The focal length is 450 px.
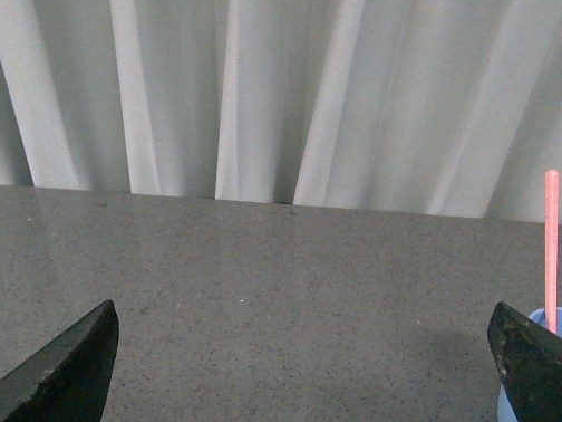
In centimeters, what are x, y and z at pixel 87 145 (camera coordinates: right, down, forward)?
(-29.0, -9.8, 65.3)

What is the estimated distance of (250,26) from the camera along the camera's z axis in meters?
0.523

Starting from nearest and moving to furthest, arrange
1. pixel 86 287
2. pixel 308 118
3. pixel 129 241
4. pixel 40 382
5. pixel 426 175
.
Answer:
pixel 40 382 < pixel 86 287 < pixel 129 241 < pixel 308 118 < pixel 426 175

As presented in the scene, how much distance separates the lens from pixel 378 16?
0.533 m

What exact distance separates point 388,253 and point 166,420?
34.7cm

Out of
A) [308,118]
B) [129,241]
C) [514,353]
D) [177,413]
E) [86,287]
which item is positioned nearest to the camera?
[514,353]

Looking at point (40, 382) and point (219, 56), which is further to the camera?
point (219, 56)

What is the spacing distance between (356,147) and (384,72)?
0.352ft

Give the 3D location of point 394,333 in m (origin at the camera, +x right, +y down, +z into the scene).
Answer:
(0.117, 0.127, 0.463)

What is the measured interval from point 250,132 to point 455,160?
28.7 cm

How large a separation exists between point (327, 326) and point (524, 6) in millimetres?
425

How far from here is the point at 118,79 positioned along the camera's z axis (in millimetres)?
572

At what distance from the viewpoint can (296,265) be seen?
0.552 meters

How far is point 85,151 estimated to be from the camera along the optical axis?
65.5 centimetres

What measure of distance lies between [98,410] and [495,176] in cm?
66.3

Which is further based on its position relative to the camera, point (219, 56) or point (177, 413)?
point (219, 56)

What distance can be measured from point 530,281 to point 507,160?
186 millimetres

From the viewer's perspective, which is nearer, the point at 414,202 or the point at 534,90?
the point at 534,90

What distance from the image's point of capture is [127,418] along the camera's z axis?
14.04 inches

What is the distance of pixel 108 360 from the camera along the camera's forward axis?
9.2 centimetres

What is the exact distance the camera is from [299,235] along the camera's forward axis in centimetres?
60.9

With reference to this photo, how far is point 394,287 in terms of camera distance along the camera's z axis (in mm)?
527

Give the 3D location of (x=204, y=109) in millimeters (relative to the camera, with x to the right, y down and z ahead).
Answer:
(-108, -142, 626)
